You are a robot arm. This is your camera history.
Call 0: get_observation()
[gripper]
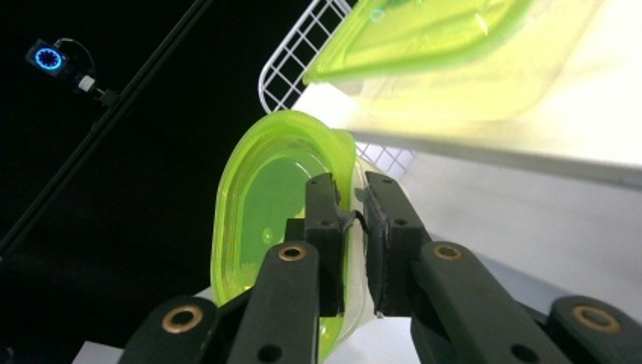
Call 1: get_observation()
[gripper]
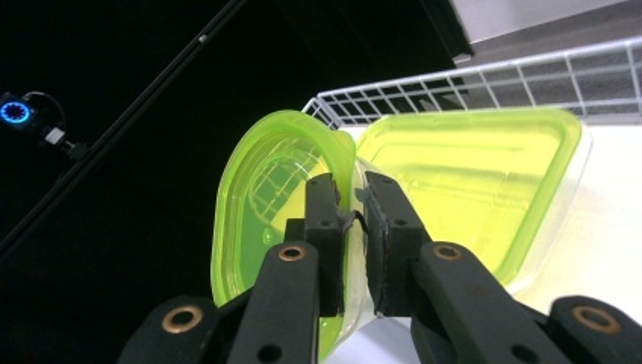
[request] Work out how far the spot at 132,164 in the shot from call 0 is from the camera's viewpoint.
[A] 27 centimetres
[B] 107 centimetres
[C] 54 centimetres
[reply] B
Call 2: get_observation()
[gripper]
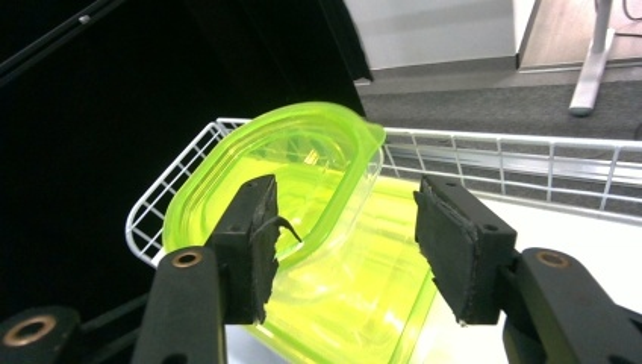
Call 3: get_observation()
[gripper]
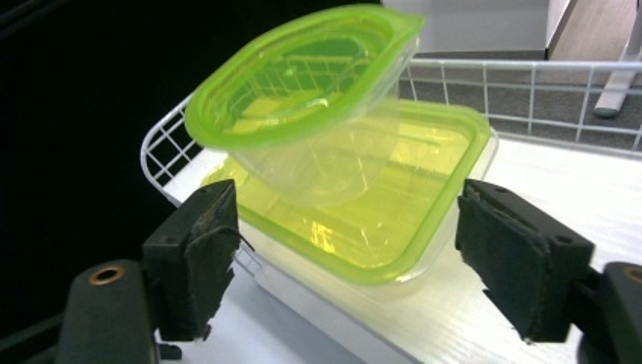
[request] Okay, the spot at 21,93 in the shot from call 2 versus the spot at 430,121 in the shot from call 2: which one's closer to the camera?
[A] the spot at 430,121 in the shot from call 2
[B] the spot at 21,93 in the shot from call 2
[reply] B
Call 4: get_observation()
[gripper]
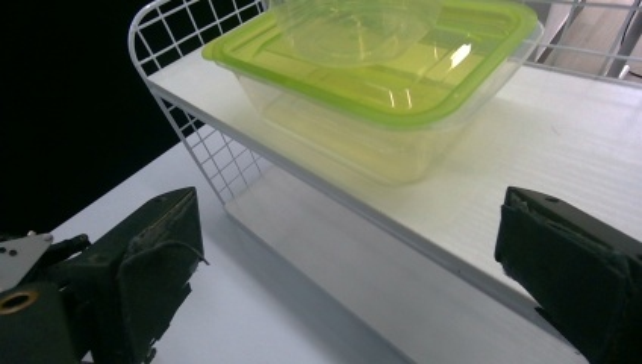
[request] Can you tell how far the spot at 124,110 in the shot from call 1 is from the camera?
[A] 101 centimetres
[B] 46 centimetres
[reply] A
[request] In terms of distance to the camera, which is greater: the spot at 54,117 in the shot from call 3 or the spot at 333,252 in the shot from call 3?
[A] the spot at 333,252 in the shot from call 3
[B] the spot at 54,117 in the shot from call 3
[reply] B
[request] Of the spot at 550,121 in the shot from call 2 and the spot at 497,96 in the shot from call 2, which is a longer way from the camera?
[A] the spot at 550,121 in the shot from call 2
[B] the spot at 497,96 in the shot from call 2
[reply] B
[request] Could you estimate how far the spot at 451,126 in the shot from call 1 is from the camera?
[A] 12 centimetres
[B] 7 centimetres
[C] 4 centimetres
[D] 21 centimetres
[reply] D
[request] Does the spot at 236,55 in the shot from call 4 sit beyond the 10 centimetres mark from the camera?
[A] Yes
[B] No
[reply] A
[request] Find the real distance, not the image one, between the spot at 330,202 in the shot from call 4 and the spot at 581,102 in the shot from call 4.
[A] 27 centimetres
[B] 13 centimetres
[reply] A
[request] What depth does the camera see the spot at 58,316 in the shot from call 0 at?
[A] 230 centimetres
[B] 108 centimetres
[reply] B
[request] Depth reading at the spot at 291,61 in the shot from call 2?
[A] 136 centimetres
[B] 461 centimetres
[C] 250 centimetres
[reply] A
